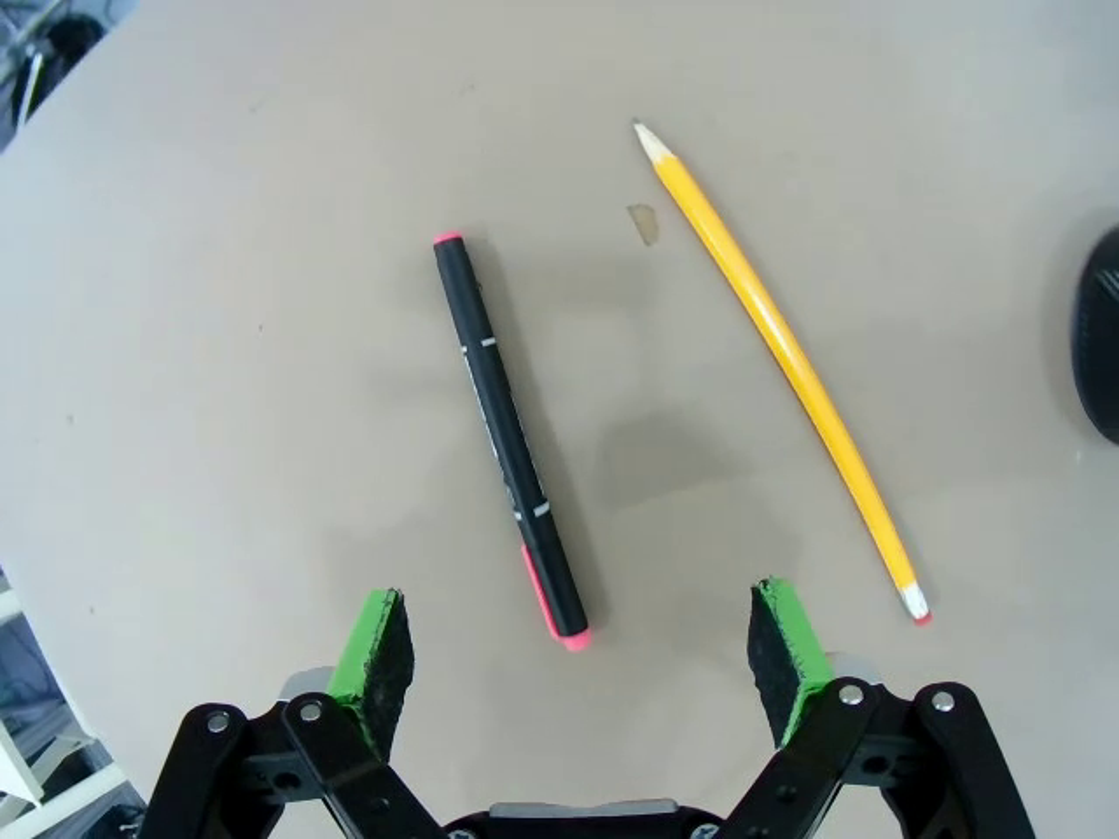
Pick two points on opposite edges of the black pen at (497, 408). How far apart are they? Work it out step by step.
True span ≈ 13.4 cm
Opposite edges: (442, 236), (575, 649)
Span in pixels = √((575 − 442)² + (649 − 236)²) = 434 px
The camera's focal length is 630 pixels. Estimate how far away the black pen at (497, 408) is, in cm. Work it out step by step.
Depth = focal length × true span ÷ span in pixels = 630 × 13.4 ÷ 434 = 19.5 cm
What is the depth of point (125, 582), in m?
0.230
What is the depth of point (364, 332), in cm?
19.3
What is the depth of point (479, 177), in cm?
17.9
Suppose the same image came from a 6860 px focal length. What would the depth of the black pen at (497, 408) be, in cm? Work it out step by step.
Depth = focal length × true span ÷ span in pixels = 6860 × 13.4 ÷ 434 = 211.8 cm
